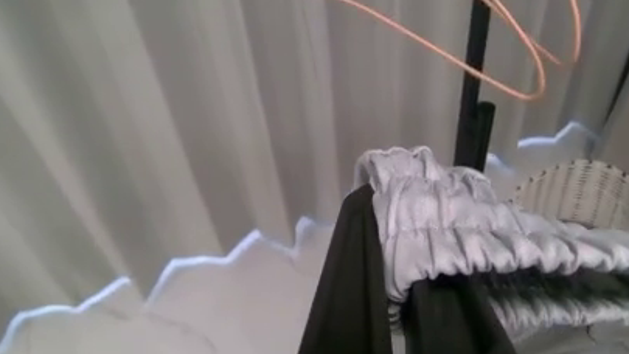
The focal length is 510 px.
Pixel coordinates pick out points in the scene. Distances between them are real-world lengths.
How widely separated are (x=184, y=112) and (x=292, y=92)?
0.850 ft

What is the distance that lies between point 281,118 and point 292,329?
0.532 meters

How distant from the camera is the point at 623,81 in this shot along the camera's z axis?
157.4 centimetres

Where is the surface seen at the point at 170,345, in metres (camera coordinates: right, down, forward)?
(-0.361, 0.427, 1.256)

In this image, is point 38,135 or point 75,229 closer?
point 38,135

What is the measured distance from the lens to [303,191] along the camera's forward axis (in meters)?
1.420

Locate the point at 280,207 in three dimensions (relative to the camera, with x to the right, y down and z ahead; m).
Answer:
(-0.089, 0.085, 1.377)

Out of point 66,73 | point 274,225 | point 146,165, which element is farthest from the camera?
point 274,225

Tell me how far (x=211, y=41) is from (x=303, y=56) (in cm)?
21.1

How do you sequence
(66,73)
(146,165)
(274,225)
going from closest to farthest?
(66,73) → (146,165) → (274,225)

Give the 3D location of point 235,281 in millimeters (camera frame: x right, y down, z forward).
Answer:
(-217, 294, 1397)

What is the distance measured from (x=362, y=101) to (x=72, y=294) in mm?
926

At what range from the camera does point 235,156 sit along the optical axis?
130.1 cm

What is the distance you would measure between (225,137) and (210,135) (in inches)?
1.64

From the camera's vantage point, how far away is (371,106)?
1354 millimetres

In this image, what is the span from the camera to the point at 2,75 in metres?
0.985

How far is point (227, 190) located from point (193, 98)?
0.939ft

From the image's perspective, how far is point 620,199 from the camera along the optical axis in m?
0.940

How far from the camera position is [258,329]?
4.151 ft

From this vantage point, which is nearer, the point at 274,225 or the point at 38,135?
the point at 38,135

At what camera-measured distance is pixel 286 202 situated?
1375 millimetres

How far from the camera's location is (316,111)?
1271 mm
